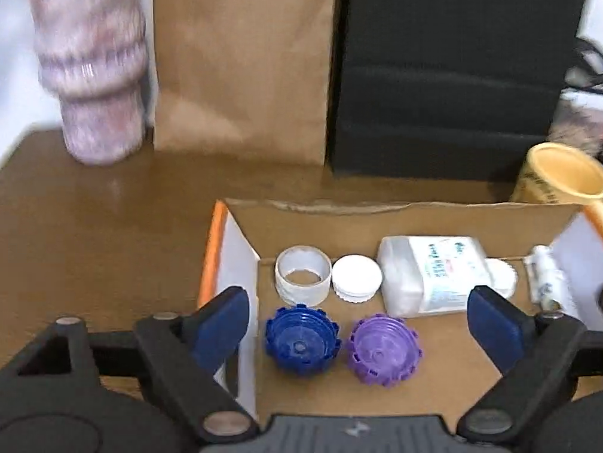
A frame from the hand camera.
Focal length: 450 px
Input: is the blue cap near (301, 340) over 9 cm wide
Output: nope
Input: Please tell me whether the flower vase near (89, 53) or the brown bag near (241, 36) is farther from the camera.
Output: the brown bag
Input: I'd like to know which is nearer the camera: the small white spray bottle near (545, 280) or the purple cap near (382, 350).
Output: the purple cap
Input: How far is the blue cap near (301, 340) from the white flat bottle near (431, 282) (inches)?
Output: approximately 4.2 in
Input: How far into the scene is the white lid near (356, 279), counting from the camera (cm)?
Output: approximately 35.8 cm
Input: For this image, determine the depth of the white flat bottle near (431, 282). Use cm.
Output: approximately 33.0 cm
